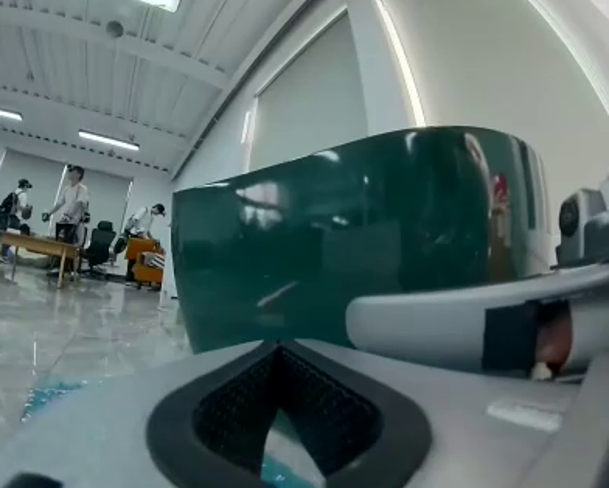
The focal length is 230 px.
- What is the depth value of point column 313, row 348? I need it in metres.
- It's roughly 0.101 m from the lens.
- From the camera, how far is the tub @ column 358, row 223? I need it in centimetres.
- Approximately 33.5 cm.
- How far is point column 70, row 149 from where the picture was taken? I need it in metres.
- Depth: 3.142 m.
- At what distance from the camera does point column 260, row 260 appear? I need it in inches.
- The camera is 17.6 in from point column 260, row 260.
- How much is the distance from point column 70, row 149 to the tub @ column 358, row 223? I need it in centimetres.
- I'd say 586.9 cm.
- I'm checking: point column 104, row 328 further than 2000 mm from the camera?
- no
